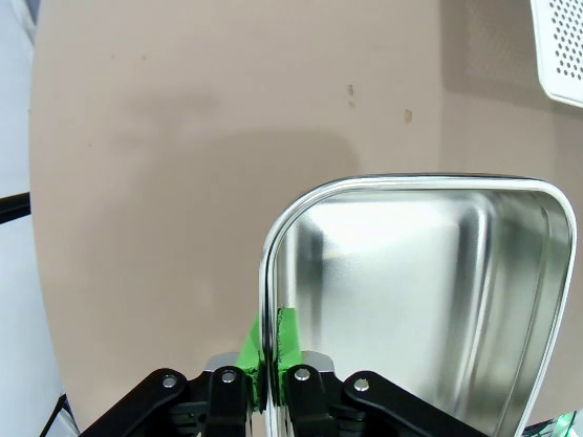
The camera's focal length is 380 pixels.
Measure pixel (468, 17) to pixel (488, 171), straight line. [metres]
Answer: Around 0.159 metres.
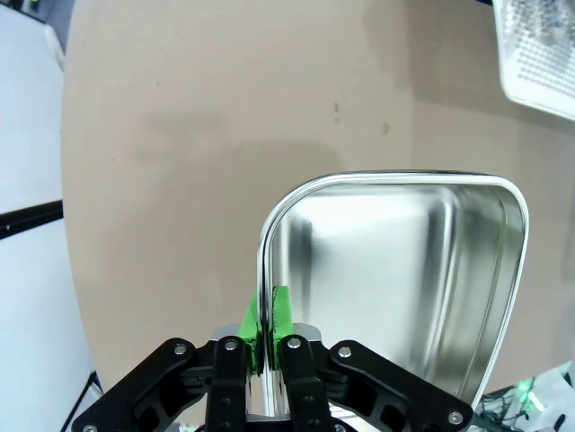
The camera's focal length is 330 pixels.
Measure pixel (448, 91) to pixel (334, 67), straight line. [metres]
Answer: Around 0.138 metres.
